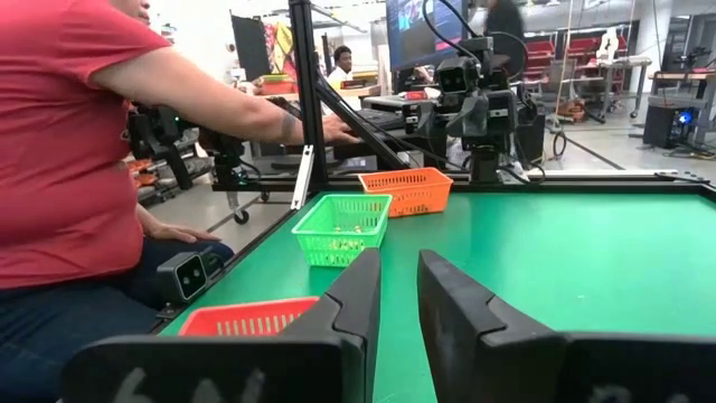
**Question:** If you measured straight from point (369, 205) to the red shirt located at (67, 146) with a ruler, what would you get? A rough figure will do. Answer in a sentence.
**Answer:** Between point (369, 205) and the red shirt located at (67, 146), the distance is 19 in.

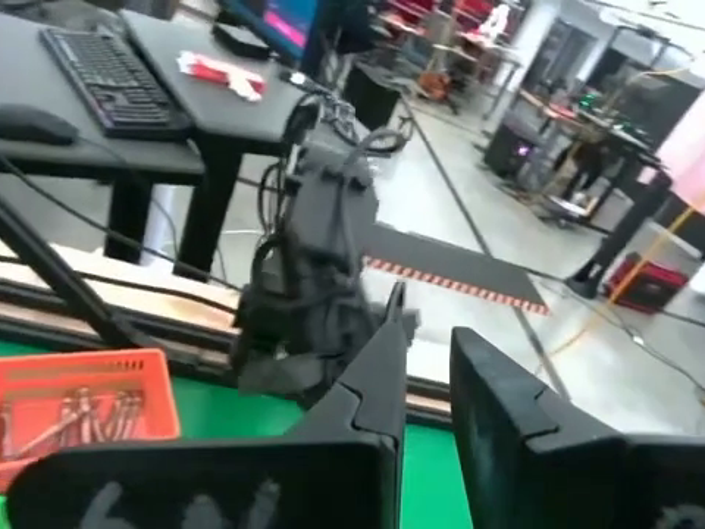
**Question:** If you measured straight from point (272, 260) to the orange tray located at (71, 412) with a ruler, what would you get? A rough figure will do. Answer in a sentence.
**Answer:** Between point (272, 260) and the orange tray located at (71, 412), the distance is 10 in.

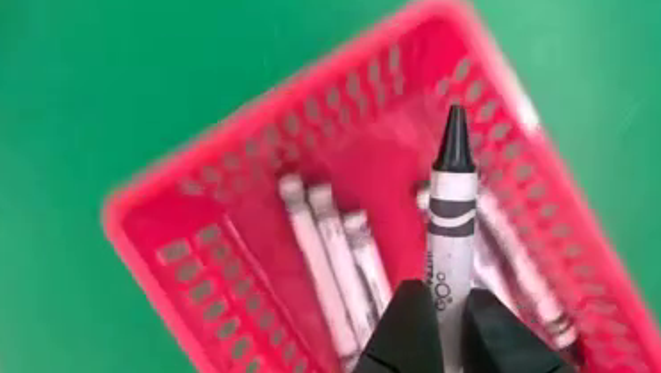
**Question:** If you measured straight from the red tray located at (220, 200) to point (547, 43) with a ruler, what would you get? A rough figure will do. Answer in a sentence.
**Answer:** Between the red tray located at (220, 200) and point (547, 43), the distance is 5 in.

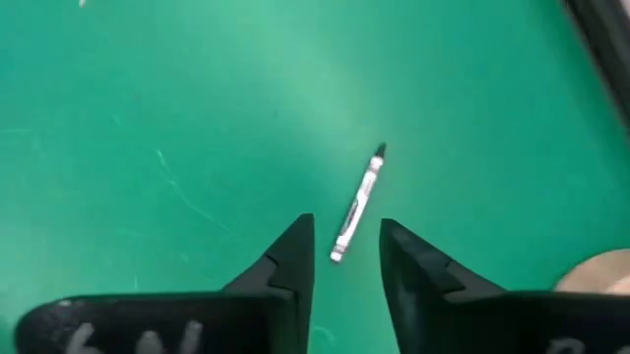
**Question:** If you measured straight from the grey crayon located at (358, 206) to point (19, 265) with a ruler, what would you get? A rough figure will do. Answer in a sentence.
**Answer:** Between the grey crayon located at (358, 206) and point (19, 265), the distance is 9 in.

